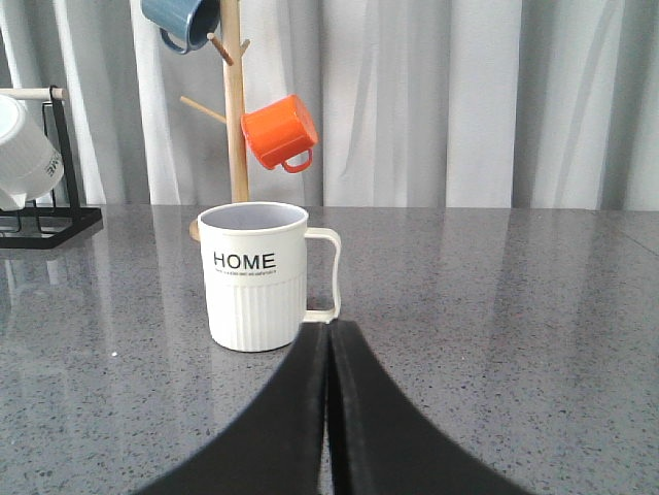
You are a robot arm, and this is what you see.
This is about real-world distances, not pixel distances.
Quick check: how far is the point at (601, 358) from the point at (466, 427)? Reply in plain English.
About 13.8 cm.
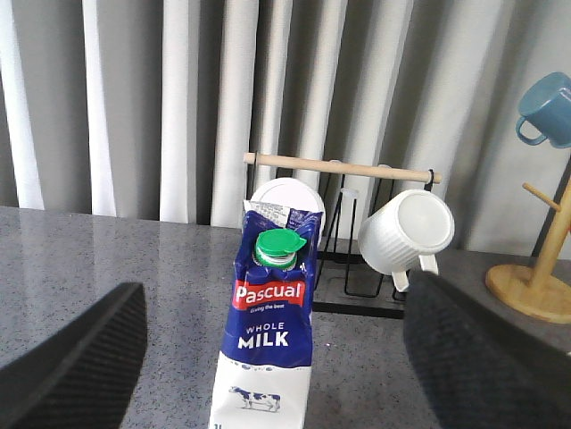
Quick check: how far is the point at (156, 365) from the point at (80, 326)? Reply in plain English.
About 39.6 cm.
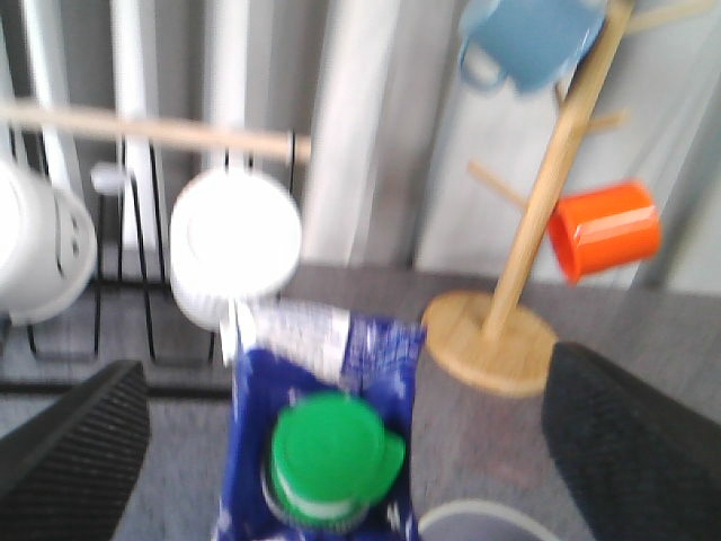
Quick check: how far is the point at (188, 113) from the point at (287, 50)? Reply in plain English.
About 11.2 cm.
